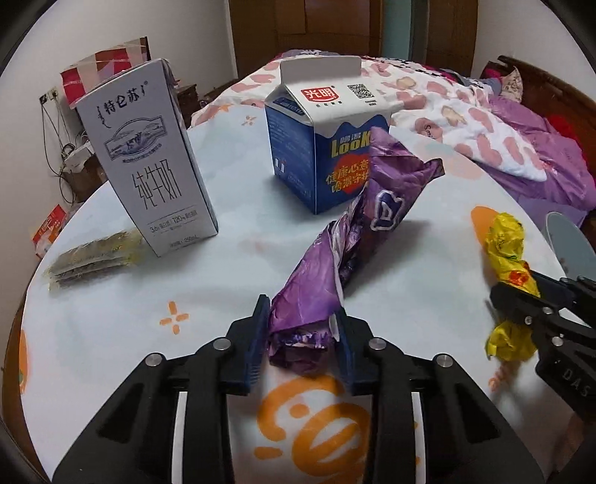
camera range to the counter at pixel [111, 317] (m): 0.117
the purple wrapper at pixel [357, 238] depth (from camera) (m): 0.113
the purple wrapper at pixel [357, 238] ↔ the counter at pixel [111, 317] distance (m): 0.172
